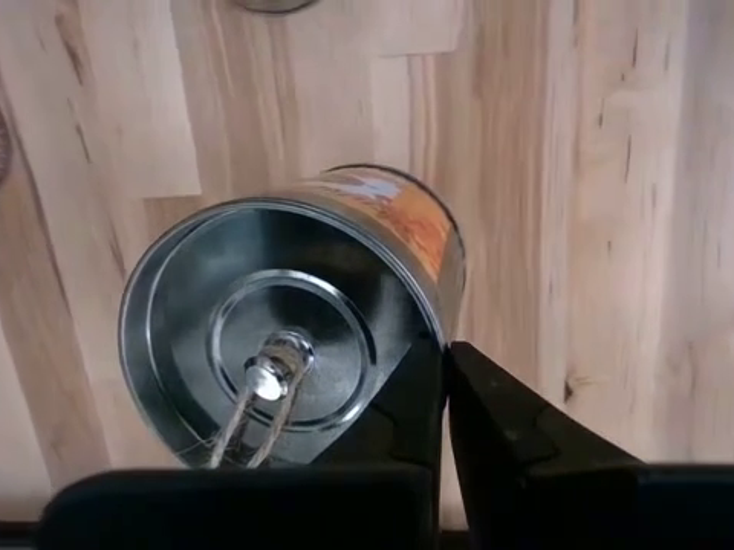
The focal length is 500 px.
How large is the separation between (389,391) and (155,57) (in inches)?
8.86

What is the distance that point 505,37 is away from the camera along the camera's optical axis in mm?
212

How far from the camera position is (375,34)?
220 mm

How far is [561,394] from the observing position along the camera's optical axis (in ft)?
0.846

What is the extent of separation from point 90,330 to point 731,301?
1.124 feet

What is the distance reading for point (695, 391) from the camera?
9.64 inches

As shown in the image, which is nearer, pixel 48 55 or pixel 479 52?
pixel 479 52

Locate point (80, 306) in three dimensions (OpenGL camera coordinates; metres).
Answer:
(-0.161, -0.018, -0.287)

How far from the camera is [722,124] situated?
0.681 feet

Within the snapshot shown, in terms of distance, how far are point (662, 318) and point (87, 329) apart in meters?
0.313

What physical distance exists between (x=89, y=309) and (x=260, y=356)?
21.8 centimetres

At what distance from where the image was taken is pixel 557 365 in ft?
0.832

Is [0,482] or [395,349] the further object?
[0,482]

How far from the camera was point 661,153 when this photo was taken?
0.705 ft

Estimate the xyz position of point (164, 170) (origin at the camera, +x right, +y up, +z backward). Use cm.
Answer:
(-10.1, 5.3, -25.4)

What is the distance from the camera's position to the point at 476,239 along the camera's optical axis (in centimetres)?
24.0

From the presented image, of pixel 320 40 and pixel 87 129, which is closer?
pixel 320 40

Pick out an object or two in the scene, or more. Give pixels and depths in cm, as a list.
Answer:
- orange-labelled tin [292,312]: 11.6 cm
